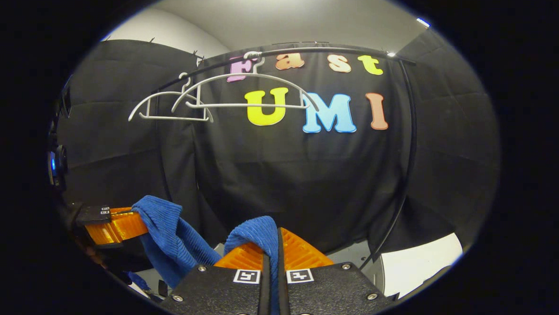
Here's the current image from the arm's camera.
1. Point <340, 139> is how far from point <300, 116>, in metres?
about 0.307 m
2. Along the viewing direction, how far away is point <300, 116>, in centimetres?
about 93.1 cm
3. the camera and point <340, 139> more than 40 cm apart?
yes
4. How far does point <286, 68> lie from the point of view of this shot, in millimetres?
about 979 mm
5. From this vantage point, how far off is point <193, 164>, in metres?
about 1.035 m
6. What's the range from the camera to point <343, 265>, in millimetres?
about 61 mm
